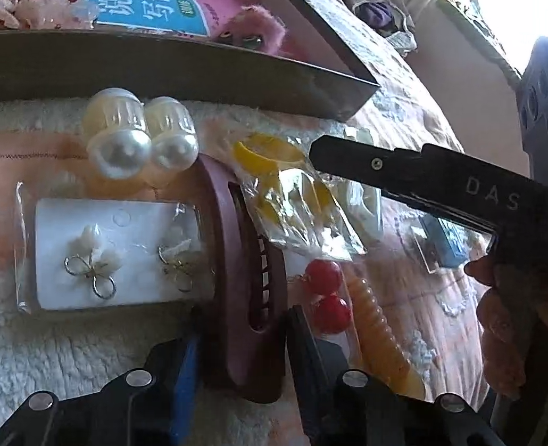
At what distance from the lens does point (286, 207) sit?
125mm

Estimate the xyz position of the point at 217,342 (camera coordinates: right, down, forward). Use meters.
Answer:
(-0.017, 0.036, 0.093)

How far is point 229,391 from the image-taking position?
110mm

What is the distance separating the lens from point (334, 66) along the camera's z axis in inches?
9.48

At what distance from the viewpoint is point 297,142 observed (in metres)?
0.192

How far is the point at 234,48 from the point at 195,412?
0.514 feet

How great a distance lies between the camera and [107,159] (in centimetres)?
10.0

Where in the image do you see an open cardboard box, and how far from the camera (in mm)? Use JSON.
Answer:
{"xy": [118, 75], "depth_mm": 127}

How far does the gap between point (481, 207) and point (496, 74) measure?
1660 mm

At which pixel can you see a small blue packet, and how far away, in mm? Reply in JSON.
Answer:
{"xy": [448, 240], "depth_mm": 213}

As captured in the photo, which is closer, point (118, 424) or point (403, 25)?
point (118, 424)

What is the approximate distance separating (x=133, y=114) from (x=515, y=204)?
13.8cm

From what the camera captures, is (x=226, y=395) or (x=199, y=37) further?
(x=199, y=37)

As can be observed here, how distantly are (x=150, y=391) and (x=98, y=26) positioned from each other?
0.203 m

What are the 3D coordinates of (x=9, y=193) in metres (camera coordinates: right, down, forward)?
(-0.096, -0.012, 0.091)

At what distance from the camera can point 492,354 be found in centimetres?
12.3

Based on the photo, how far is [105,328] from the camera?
0.310 feet

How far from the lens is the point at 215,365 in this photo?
0.092 metres

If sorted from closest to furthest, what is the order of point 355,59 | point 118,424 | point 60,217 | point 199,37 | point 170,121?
point 118,424 < point 60,217 < point 170,121 < point 199,37 < point 355,59
